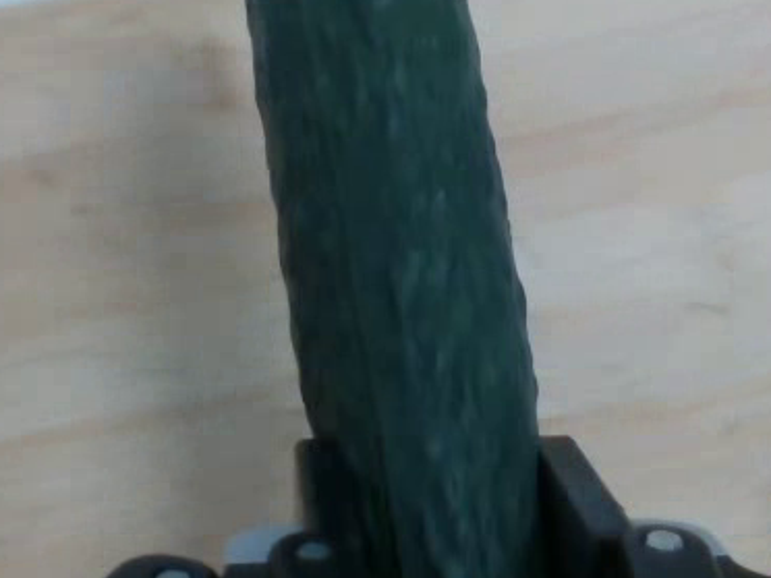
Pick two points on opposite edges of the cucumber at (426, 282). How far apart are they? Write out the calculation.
True size ≈ 3.3 cm
Edge pixels: (289, 301), (517, 271)
Size in pixels = √((517 − 289)² + (301 − 271)²) = 230 px
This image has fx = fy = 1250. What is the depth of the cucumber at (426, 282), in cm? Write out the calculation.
Distance from the camera = focal length × true size ÷ size in pixels = 1250 × 3.3 ÷ 230 = 17.9 cm
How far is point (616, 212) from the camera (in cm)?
30.2
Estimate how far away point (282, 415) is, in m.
0.284
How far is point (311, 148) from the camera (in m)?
0.182
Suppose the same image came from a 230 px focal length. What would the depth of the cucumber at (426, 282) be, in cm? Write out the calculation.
Distance from the camera = focal length × true size ÷ size in pixels = 230 × 3.3 ÷ 230 = 3.3 cm
